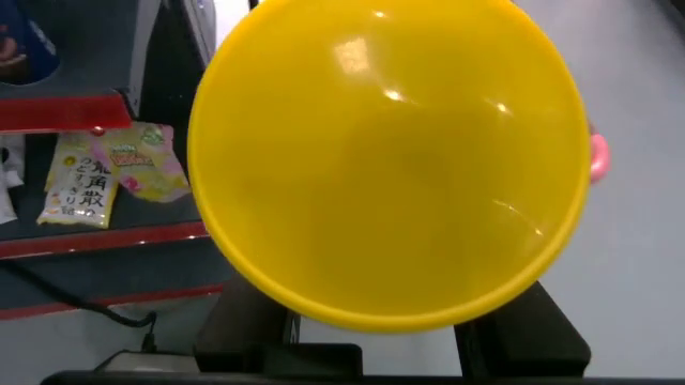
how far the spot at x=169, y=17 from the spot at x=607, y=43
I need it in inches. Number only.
95.0
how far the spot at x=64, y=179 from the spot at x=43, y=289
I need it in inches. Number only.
20.4
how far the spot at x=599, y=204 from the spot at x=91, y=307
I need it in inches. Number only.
78.7
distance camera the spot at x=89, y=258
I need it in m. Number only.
1.074
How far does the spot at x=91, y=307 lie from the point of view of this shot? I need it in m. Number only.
1.076
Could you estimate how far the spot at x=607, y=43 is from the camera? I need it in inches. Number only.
80.6
